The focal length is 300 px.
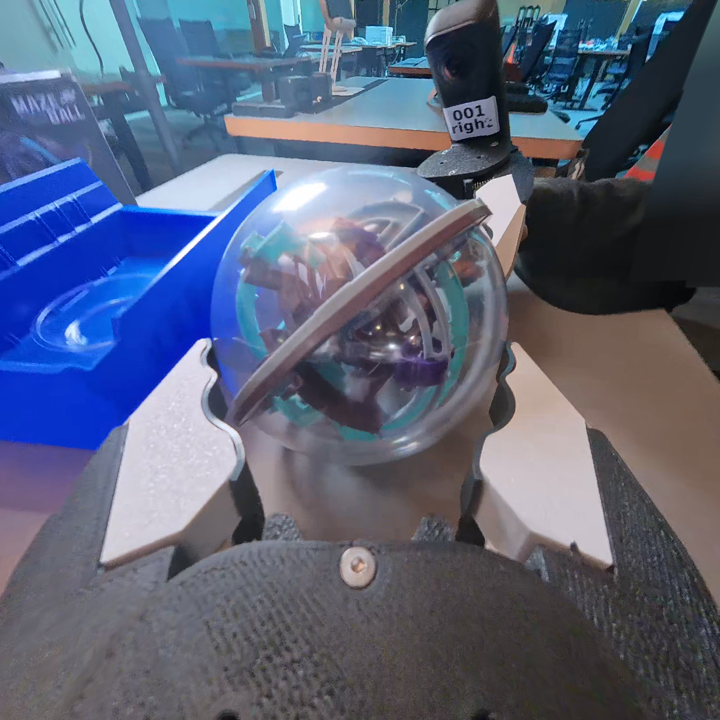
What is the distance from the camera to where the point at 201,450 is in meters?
0.075

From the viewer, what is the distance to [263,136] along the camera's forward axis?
68.2 cm

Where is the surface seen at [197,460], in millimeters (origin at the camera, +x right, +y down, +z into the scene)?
(-39, 24, 72)

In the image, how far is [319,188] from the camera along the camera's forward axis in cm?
12.3

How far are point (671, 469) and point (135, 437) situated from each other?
297mm

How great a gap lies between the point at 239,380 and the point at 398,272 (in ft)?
0.241

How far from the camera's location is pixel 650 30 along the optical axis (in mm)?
2860

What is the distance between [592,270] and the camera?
32.6cm

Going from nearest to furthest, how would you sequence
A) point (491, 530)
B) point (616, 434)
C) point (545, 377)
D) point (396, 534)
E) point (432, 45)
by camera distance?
1. point (491, 530)
2. point (545, 377)
3. point (396, 534)
4. point (432, 45)
5. point (616, 434)

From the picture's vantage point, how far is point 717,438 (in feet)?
0.712

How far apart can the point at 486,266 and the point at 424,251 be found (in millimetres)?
41

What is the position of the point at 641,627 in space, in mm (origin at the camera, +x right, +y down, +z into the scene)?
(44, 42, 47)

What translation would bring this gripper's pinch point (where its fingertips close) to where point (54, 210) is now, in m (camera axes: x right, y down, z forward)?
(-0.298, -0.131, 0.142)

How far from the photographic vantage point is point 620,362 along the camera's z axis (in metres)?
0.268

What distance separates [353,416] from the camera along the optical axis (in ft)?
0.374

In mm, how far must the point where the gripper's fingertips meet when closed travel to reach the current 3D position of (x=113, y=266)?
373

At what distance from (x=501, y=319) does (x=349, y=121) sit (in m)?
0.745

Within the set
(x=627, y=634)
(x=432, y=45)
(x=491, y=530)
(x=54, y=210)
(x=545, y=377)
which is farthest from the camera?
(x=54, y=210)

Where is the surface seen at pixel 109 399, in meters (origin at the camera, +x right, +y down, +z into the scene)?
(-0.125, 0.020, 0.150)

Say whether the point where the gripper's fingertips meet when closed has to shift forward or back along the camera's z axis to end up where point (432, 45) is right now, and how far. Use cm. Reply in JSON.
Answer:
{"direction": "forward", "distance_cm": 4.6}

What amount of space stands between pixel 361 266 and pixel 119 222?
40.6 centimetres

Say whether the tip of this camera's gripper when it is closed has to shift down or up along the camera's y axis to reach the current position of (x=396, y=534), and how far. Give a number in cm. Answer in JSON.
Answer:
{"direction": "down", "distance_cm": 11.5}

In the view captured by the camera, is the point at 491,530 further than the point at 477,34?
No

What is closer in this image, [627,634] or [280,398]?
[627,634]

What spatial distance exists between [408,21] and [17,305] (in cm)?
684.7

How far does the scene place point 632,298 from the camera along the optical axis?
31.4 cm

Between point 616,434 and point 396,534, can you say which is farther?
point 616,434
